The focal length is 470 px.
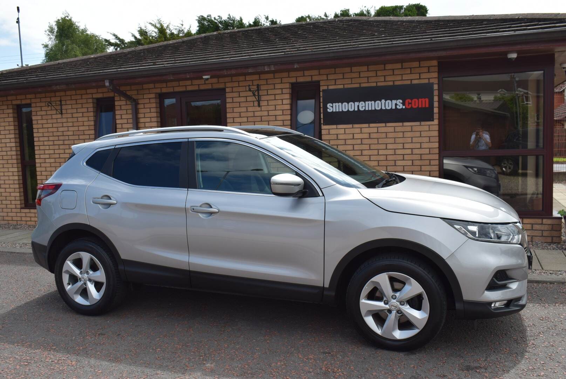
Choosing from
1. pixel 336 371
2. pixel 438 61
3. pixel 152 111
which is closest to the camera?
pixel 336 371

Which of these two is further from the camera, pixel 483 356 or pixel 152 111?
pixel 152 111

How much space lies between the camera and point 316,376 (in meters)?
3.24

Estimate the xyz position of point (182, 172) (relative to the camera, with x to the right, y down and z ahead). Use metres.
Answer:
(-0.91, -0.15, 4.26)

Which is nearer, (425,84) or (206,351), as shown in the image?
(206,351)

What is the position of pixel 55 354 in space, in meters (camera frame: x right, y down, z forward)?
(-1.79, 1.29, 3.71)

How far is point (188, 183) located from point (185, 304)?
1.40m

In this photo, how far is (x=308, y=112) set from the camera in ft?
26.9

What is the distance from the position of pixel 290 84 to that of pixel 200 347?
212 inches

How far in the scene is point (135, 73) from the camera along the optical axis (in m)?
8.34

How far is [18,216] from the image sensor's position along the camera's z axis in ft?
33.2

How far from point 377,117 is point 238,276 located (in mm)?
4505

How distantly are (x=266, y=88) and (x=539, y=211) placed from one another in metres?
4.75

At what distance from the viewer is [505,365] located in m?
3.34

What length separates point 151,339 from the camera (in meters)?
3.97

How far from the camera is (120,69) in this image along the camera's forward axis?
338 inches

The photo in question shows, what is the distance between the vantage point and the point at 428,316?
135 inches

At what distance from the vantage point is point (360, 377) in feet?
10.6

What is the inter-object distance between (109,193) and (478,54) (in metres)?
5.41

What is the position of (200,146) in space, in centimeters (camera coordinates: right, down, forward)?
(-75, -39, 430)

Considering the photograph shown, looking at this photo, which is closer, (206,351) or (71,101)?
(206,351)

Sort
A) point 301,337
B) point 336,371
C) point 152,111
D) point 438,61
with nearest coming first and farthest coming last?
1. point 336,371
2. point 301,337
3. point 438,61
4. point 152,111

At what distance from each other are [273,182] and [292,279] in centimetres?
81
